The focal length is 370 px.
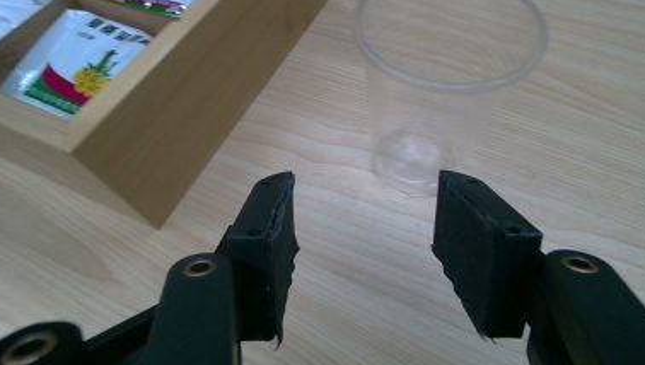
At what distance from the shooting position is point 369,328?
6.70 inches

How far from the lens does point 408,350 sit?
165mm

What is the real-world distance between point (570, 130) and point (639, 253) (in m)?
0.08

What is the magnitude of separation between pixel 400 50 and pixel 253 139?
10.5 cm

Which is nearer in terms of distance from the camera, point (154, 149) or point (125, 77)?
point (125, 77)

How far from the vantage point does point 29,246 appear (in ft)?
0.67

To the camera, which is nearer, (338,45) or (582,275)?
(582,275)

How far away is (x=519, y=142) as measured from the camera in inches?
8.46

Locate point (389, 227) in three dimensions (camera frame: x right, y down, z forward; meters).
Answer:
(0.035, 0.024, 0.194)

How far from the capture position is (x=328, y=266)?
18.6cm

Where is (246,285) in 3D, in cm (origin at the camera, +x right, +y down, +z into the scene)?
(-1.5, 2.0, 7.4)

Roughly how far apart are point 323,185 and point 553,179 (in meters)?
0.13

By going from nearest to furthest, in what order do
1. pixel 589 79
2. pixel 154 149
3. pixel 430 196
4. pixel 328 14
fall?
pixel 154 149 → pixel 430 196 → pixel 589 79 → pixel 328 14

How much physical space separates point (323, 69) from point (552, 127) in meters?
0.15

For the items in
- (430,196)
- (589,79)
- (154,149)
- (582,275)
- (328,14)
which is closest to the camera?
(582,275)

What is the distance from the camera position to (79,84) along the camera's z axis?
173mm

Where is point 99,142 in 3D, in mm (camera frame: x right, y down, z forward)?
(-89, -16, 150)

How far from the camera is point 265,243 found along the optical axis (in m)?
0.07

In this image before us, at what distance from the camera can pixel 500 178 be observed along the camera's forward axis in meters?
0.20

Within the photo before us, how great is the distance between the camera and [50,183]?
8.83 inches

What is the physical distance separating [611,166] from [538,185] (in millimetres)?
45

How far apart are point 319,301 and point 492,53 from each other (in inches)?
5.28
